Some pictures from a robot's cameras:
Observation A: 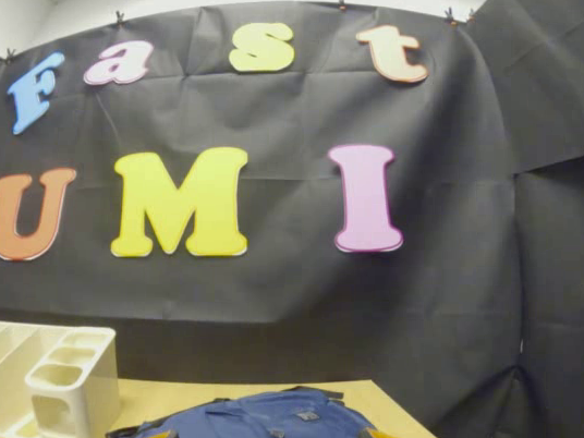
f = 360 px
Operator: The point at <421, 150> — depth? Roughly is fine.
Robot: 36 in
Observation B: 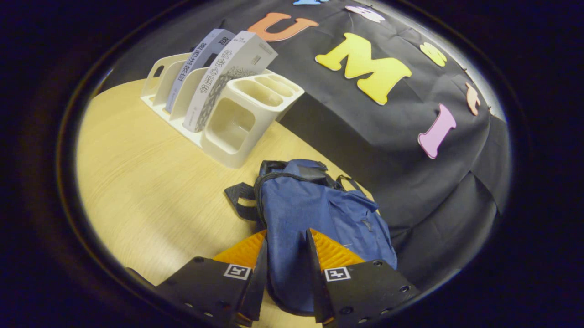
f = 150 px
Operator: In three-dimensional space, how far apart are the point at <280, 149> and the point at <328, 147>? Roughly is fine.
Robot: 11 in
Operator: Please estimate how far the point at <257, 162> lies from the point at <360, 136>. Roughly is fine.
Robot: 18 in
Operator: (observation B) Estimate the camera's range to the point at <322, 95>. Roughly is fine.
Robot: 20 in
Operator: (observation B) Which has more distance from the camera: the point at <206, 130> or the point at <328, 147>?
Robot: the point at <328, 147>
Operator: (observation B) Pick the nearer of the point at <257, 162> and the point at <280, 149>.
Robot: the point at <257, 162>
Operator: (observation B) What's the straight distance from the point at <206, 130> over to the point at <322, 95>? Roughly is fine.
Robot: 19 in
